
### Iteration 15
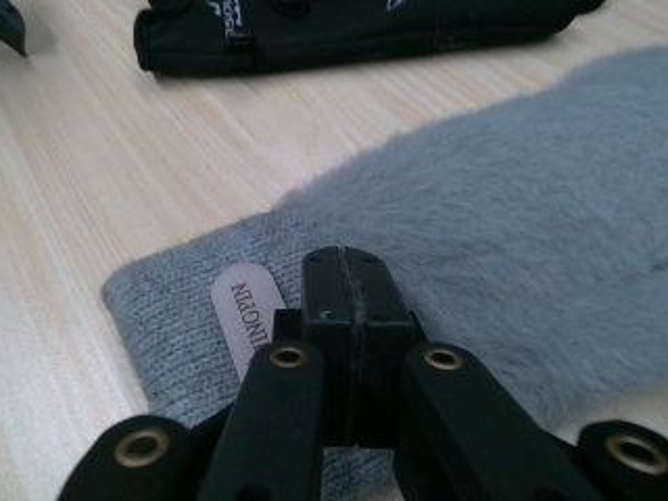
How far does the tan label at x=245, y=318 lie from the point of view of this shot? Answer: 0.103 m

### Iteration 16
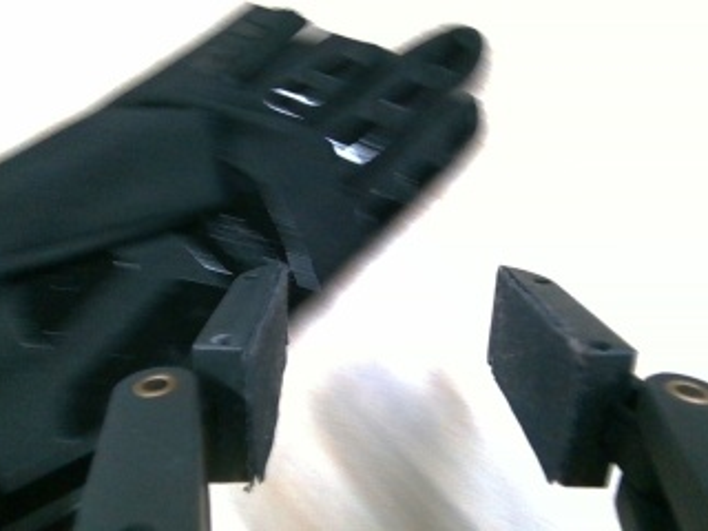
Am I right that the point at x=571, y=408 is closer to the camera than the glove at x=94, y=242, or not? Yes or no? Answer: yes
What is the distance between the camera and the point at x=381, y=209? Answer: 0.138 m
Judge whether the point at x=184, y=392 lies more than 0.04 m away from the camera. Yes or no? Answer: yes
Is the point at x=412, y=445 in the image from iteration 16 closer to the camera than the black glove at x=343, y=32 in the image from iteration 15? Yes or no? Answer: yes
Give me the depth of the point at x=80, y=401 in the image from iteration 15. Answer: 0.132 m
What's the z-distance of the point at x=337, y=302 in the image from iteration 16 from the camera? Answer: 0.133 m
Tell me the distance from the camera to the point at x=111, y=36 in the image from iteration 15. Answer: 0.219 m
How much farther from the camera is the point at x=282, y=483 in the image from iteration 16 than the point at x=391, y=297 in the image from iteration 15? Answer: 0.026 m
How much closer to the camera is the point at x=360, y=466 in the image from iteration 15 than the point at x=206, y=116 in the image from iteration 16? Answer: 0.048 m
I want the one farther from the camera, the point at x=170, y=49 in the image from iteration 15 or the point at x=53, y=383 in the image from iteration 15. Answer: the point at x=170, y=49 in the image from iteration 15
